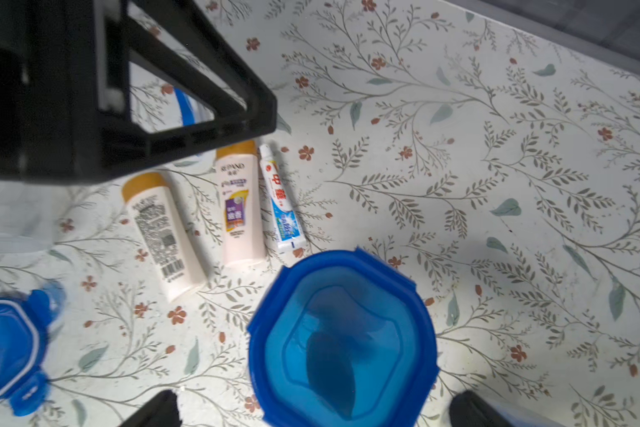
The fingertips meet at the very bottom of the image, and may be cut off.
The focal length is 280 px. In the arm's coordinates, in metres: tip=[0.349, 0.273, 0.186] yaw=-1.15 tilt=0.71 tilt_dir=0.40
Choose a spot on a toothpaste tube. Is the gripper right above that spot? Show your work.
Toothpaste tube: pixel (280, 204)
Where the gripper would land: (320, 384)
Gap right in the image ≈ -0.039 m
Gap up in the image ≈ 0.130 m
Image right, in the arm's axes = (cos(yaw), sin(yaw)) = (cos(-1.15), sin(-1.15)) = (0.408, -0.913)
Image up, in the arm's axes = (-sin(yaw), cos(yaw)) = (0.913, 0.408)
Move = gap right × image right + gap up × image up = -0.039 × (0.408, -0.913) + 0.130 × (0.913, 0.408) = (0.103, 0.089) m
Goal = tip + move = (0.349, 0.273) + (0.103, 0.089) = (0.452, 0.362) m
Length of the move = √(0.103² + 0.089²) = 0.136 m
Lined up (within 0.02 m)? 0.136 ≥ 0.02, so no
